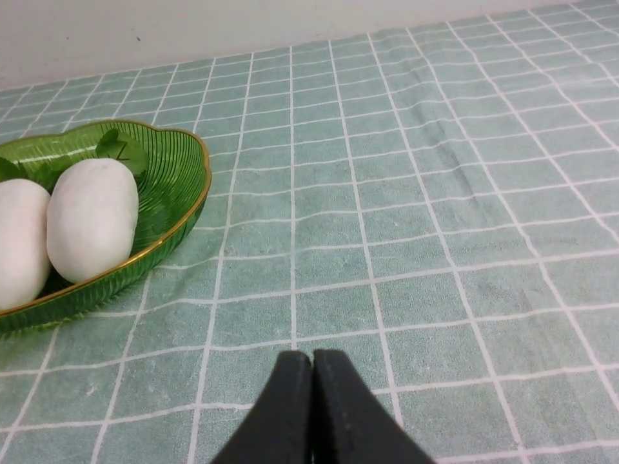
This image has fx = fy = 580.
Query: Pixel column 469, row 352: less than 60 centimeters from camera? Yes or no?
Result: yes
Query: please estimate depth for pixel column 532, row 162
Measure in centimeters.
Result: 43.3 centimeters
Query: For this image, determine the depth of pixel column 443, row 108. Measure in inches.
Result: 20.9 inches
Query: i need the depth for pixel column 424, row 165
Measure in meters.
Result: 0.452 meters
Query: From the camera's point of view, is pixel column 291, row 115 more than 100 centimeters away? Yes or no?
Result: no
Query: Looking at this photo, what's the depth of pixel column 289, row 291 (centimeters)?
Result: 35.0 centimeters
